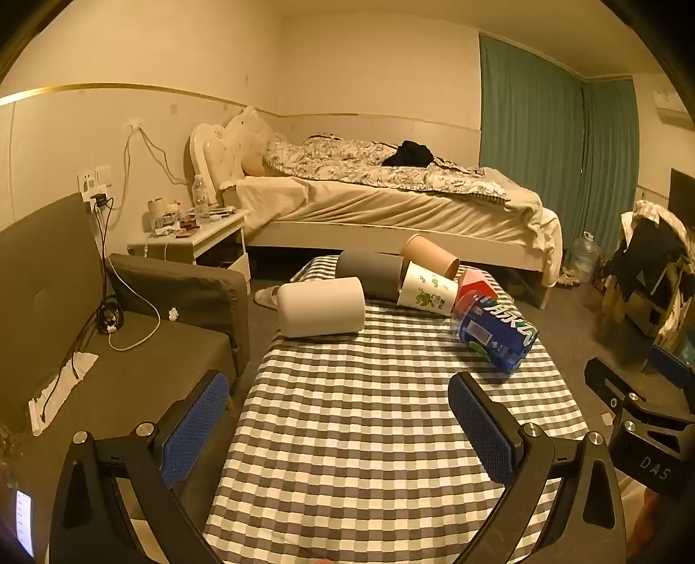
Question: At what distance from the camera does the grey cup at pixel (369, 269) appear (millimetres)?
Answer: approx. 402 mm

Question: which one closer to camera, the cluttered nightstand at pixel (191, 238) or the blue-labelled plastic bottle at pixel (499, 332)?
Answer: the blue-labelled plastic bottle

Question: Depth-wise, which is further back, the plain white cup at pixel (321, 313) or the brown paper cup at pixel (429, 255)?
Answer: the brown paper cup

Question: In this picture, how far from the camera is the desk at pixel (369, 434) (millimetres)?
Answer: approx. 222 mm

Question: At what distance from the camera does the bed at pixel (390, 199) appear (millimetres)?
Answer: approx. 1210 mm

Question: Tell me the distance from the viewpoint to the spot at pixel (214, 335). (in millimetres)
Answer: approx. 659 mm

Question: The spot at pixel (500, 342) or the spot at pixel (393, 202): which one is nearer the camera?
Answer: the spot at pixel (500, 342)

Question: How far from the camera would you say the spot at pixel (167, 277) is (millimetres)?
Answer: approx. 657 mm

